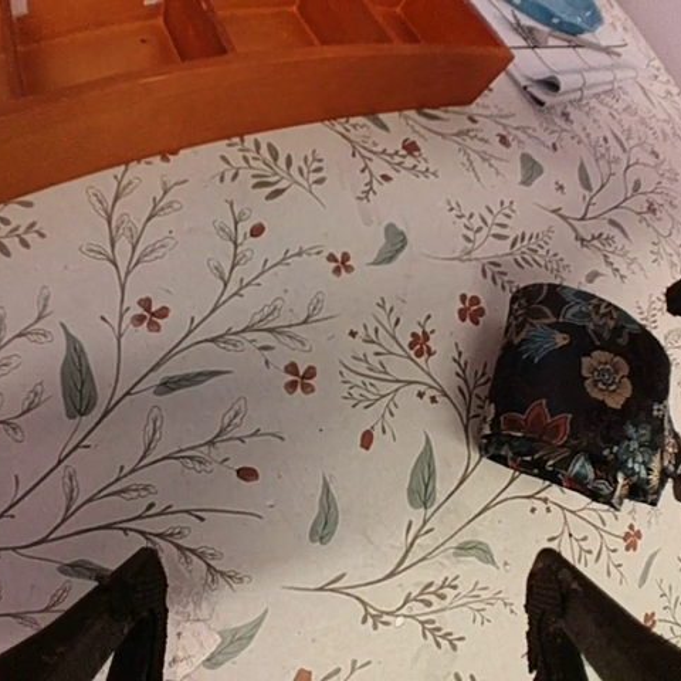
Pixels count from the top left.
camera depth of the orange compartment tray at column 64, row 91 (cm) = 13.0
sideways and up-down TCP shift to the orange compartment tray (cm; use signs: + is right and up) = (-9.5, 10.5)
L/R offset from the fingertips to the fabric at column 579, row 419 (cm; positive means right) = 8.7
